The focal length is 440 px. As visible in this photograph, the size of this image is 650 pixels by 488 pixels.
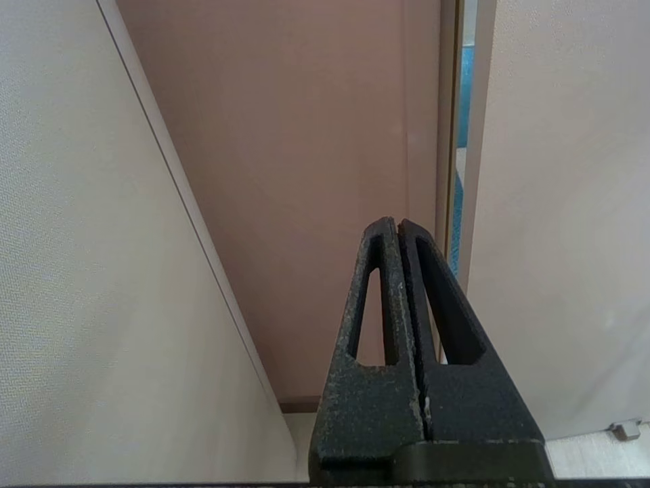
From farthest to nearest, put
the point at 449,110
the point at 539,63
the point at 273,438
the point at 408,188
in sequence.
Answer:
the point at 273,438
the point at 408,188
the point at 449,110
the point at 539,63

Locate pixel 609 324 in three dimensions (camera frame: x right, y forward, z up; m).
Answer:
(0.388, 0.568, -0.110)

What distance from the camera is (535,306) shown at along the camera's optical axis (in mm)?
541

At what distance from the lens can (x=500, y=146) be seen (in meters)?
0.402

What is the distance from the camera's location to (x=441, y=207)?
584 millimetres

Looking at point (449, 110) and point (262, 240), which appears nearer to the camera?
point (449, 110)

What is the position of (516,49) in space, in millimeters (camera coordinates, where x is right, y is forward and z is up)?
(157, 349, 159)

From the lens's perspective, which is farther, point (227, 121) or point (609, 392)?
point (609, 392)

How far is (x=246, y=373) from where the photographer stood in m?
0.646

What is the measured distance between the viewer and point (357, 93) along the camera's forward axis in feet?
1.708

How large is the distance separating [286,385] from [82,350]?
24.71 inches

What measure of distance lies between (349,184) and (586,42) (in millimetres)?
325

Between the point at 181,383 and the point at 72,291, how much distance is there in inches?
6.93

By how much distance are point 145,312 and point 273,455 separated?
17.64 inches

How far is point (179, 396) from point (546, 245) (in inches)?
16.63

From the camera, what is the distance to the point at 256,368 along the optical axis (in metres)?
0.696

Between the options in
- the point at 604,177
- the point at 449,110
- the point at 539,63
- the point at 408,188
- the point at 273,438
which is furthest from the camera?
the point at 273,438

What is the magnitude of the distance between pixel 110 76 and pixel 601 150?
1.481ft

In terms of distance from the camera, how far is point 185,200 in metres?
0.508

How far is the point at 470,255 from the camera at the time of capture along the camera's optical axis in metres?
0.487

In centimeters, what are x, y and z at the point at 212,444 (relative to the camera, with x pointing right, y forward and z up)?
(-12.8, 51.4, -23.1)

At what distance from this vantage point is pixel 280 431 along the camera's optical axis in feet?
2.587

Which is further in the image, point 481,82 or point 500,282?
point 500,282
